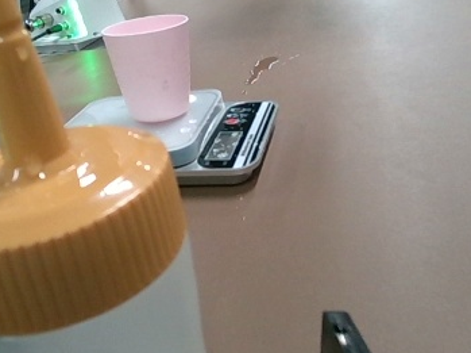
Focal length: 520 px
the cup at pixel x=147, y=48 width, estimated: 2.6in.
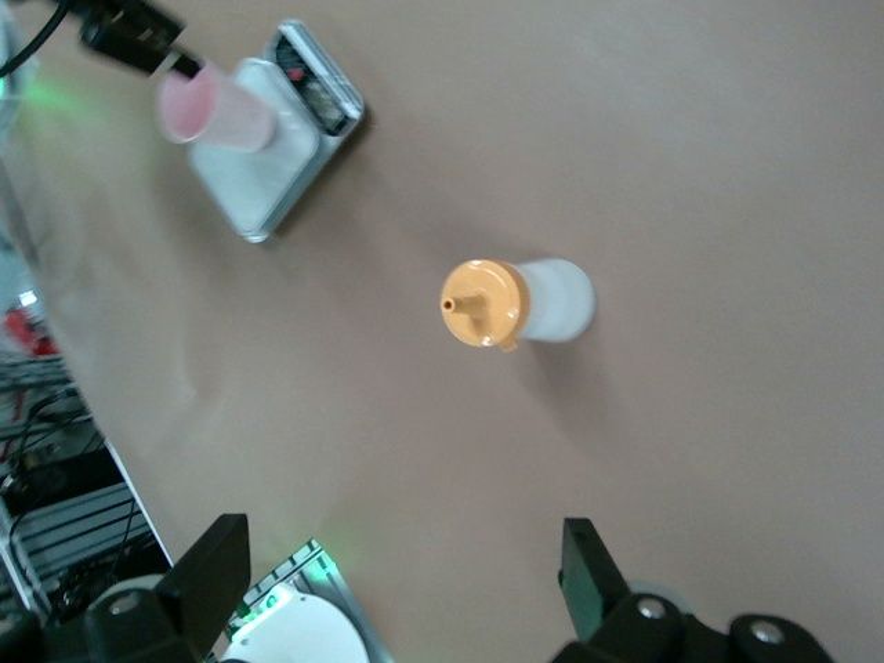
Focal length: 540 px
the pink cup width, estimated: 2.4in.
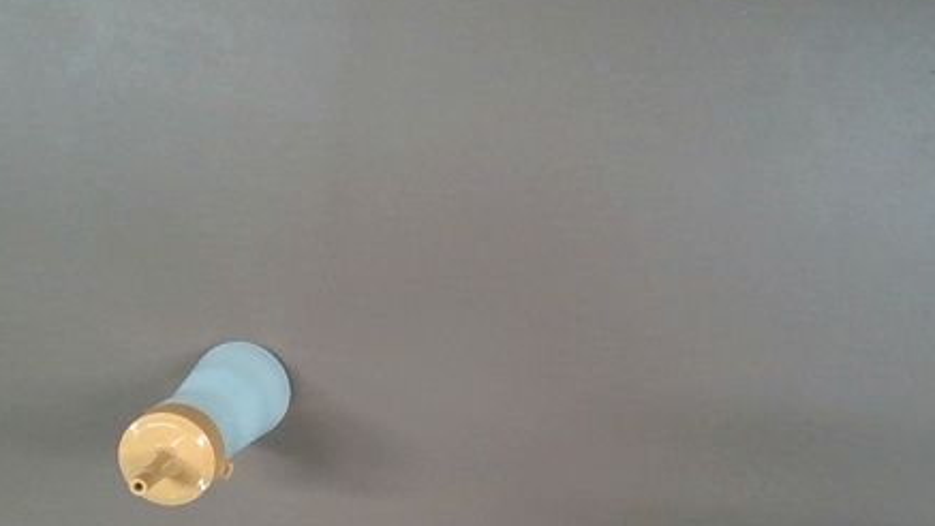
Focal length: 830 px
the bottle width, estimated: 1.9in.
